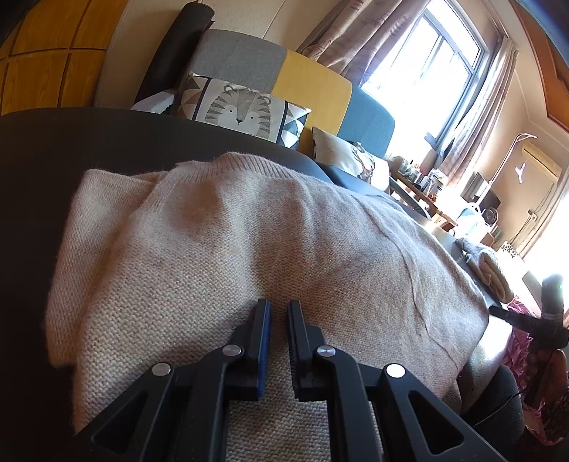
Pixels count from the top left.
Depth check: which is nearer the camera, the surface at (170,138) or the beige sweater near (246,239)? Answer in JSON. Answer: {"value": "beige sweater near (246,239)"}
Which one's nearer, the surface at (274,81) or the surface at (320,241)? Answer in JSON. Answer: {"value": "surface at (320,241)"}
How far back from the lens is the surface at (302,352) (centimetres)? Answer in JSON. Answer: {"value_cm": 8.1}
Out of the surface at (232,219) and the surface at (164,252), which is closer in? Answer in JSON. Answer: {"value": "surface at (164,252)"}
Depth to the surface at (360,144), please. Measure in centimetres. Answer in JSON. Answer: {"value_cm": 106.9}
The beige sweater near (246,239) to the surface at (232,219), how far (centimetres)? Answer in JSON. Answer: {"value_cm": 1.6}
